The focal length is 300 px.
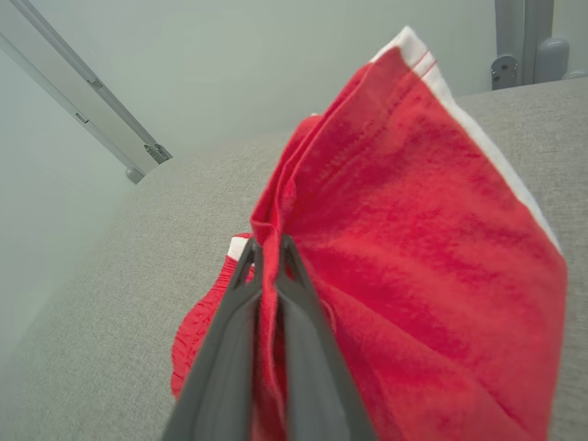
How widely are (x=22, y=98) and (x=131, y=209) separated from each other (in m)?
0.547

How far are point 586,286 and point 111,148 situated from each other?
971mm

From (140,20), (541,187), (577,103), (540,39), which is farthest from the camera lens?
(140,20)

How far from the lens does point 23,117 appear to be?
65.2 cm

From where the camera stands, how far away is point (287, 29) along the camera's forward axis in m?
0.533

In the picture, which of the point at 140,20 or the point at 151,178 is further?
the point at 140,20

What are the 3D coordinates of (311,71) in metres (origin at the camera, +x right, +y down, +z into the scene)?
(0.032, -0.285, 0.580)

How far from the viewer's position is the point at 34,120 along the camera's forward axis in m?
0.672

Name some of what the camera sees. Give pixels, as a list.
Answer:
- red cloth (405, 245)

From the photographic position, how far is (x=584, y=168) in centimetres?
18.9

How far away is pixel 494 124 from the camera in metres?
0.242

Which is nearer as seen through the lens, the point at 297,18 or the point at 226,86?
the point at 297,18

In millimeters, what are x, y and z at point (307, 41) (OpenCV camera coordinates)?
(23, -319, 539)

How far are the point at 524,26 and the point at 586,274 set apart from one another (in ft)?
1.510

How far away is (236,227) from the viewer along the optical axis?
28.6 cm

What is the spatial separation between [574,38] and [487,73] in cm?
11.1

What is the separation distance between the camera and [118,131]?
0.837m

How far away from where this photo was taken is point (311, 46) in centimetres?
54.3
